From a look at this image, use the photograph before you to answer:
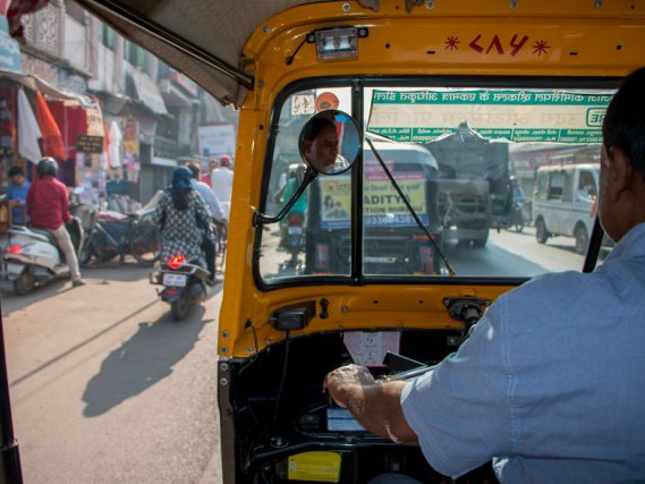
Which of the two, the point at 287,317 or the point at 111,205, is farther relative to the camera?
the point at 111,205

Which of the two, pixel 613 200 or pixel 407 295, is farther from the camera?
pixel 407 295

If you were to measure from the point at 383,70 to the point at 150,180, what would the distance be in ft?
66.5

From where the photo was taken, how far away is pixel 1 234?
7.69 metres

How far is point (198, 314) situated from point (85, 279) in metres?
2.93

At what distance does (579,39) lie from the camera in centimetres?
192

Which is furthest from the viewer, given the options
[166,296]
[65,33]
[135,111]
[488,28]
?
[135,111]

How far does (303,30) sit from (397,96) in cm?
46

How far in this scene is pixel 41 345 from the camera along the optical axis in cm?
510

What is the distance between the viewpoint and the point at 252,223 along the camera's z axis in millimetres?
1943

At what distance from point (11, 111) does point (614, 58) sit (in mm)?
9583

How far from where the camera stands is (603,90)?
80.1 inches

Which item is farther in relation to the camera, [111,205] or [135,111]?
[135,111]

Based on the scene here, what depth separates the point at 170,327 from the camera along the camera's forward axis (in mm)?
5920

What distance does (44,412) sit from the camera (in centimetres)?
375

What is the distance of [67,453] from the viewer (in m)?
3.21

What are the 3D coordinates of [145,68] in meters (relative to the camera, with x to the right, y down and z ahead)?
(-7.03, -6.89, 19.86)

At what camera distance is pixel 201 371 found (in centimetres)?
463

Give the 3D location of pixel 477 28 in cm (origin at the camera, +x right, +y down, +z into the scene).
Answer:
(58, -80, 191)

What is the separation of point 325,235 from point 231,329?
796 millimetres

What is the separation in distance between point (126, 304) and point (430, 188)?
5614 millimetres

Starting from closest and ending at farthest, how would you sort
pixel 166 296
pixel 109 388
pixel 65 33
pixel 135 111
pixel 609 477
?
1. pixel 609 477
2. pixel 109 388
3. pixel 166 296
4. pixel 65 33
5. pixel 135 111

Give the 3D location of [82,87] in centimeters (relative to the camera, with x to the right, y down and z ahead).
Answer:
(-654, -420, 1355)
